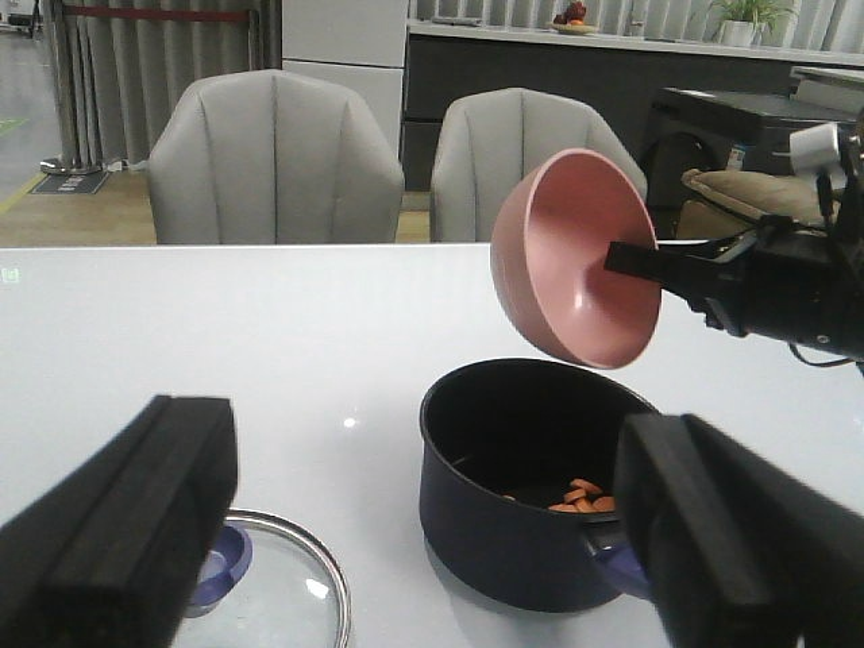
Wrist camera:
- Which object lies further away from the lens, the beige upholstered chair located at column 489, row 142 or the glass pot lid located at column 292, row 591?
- The beige upholstered chair.
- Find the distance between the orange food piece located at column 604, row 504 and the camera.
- 48 centimeters.
